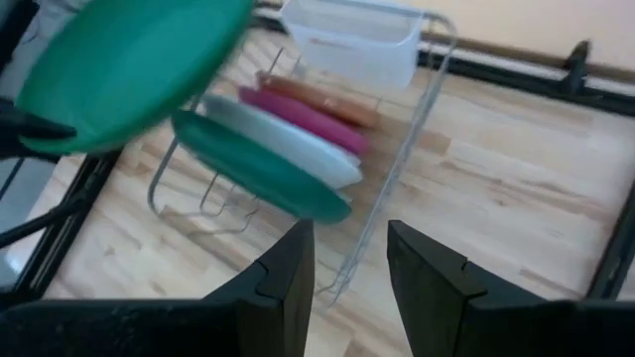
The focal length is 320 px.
The point at (243, 71) — depth?

That's 644 millimetres.

Distance, the point at (87, 134) to the point at (519, 213)?

Estimated: 483 millimetres.

Distance of the point at (603, 213) from camera < 720 millimetres? Write 1 for yes and 0 for no.

1

How far off is the point at (572, 215) from whoever took this picture?

Its depth is about 389 millimetres.

